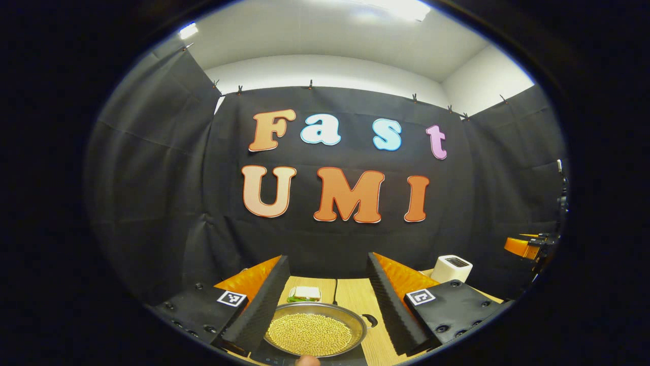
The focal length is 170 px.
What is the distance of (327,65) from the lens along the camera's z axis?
43.82 inches

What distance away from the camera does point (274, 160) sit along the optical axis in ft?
2.853

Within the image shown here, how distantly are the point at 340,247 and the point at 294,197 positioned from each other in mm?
386

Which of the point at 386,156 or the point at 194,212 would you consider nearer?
the point at 194,212

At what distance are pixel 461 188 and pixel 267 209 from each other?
4.126 ft

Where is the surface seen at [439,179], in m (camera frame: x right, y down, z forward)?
(0.751, -0.042, 0.866)

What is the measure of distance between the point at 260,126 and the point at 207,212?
671mm

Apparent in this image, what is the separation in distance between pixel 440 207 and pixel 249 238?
3.868 ft

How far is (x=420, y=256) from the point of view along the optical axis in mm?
801

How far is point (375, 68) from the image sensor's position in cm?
113.0

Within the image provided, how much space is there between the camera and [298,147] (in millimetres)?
884

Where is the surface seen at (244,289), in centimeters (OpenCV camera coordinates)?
(-4.9, 7.3, 7.1)

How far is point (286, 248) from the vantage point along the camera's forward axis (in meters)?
0.795

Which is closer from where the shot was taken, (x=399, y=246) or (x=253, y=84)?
(x=399, y=246)

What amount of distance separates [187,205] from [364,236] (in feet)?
3.101

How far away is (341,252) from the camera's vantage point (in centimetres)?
79.4

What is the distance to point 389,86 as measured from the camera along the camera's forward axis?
1.105 metres

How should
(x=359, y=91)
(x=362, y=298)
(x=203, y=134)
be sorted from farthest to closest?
(x=359, y=91), (x=203, y=134), (x=362, y=298)

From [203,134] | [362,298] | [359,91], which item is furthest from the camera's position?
[359,91]

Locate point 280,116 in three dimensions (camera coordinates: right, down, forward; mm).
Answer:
(-282, -494, 929)

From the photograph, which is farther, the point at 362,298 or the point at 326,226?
the point at 326,226

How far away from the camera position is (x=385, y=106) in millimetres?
959

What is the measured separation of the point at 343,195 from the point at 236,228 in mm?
642
